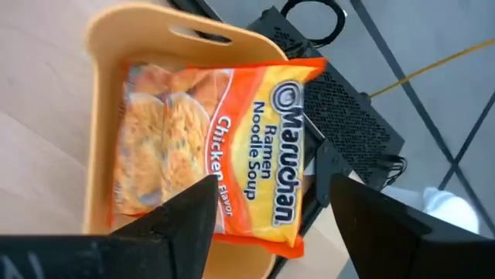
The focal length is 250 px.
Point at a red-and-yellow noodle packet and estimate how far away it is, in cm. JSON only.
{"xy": [230, 127], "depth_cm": 16.7}
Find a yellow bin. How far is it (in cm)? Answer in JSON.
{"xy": [133, 34], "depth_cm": 16.7}
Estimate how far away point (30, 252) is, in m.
0.04
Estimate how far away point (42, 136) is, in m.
0.20
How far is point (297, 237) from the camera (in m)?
0.18
